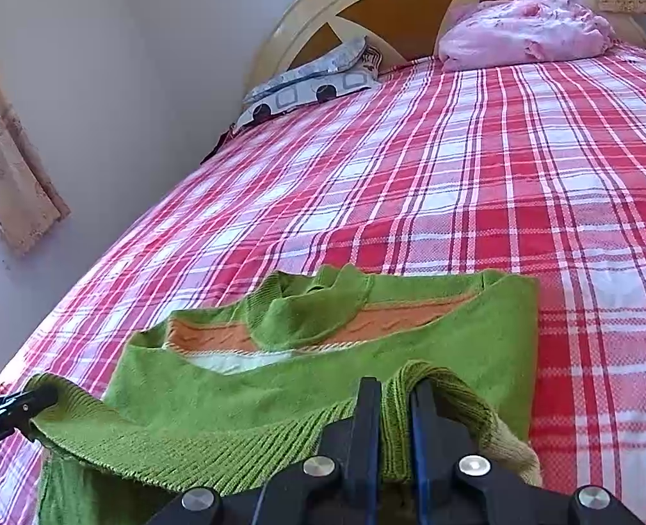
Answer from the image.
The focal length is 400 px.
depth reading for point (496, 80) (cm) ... 84.1
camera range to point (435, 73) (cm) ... 112.6
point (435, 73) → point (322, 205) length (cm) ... 83.8
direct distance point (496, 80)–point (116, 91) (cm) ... 187.7
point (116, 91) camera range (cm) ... 177.1
